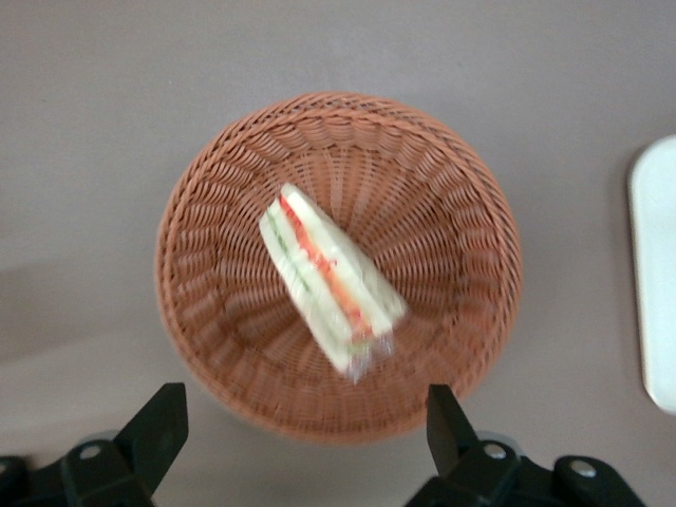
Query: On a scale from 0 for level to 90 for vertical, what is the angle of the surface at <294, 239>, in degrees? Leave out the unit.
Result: 46
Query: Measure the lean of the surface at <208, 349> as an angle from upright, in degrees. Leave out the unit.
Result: 30
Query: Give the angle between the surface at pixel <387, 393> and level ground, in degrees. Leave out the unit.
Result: 53
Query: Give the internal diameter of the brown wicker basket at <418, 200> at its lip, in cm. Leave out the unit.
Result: 27
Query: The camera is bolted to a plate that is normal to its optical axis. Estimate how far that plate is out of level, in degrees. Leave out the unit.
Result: 13
